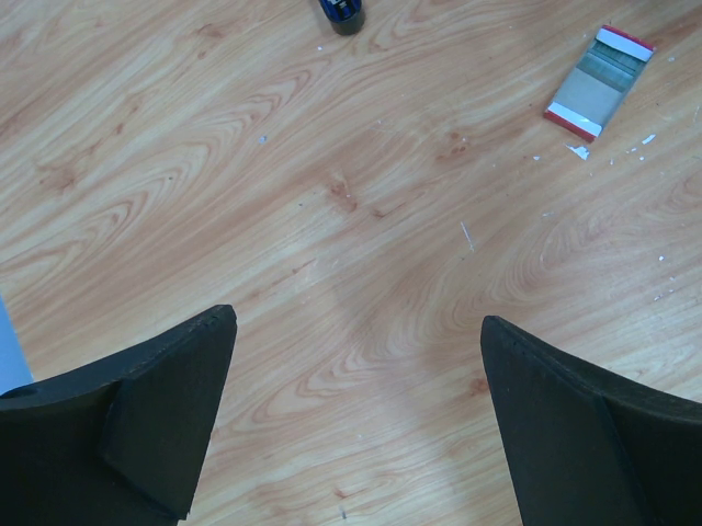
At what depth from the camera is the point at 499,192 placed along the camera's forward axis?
0.30 m

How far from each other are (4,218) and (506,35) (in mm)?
457

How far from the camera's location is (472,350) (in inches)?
11.71

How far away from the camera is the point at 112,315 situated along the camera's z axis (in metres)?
0.36

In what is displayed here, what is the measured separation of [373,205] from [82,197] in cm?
26.1

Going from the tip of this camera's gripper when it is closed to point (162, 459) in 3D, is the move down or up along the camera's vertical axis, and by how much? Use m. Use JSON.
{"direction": "down", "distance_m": 0.026}

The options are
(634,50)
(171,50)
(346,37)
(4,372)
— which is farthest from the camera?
(4,372)

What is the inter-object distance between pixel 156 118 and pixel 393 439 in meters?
0.32

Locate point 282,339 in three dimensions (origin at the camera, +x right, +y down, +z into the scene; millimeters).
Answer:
(-58, 55, 328)

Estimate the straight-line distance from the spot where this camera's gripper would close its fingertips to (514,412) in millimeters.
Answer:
59

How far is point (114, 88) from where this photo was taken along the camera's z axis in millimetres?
372

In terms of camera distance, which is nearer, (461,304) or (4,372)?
(461,304)

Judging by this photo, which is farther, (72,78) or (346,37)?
(72,78)

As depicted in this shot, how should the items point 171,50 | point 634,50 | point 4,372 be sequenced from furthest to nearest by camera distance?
point 4,372 > point 171,50 > point 634,50

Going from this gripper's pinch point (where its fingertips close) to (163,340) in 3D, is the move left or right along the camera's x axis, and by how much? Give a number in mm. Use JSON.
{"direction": "left", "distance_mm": 48}

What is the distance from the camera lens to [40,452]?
61mm

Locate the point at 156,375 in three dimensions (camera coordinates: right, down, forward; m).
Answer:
(-0.045, 0.024, 0.094)

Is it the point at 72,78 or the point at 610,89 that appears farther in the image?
the point at 72,78

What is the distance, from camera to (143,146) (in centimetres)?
36.3

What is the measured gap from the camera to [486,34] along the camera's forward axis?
1.001 ft

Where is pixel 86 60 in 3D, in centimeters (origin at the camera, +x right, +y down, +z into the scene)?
(-24.4, -18.5, 38.0)

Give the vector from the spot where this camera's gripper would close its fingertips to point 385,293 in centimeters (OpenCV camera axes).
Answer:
(2.1, 0.1, 16.3)

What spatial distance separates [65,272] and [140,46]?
0.21 metres

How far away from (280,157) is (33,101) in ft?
0.83

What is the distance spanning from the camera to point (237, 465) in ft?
1.09

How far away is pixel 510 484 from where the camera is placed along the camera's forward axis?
0.944 ft

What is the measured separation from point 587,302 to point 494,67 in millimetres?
176
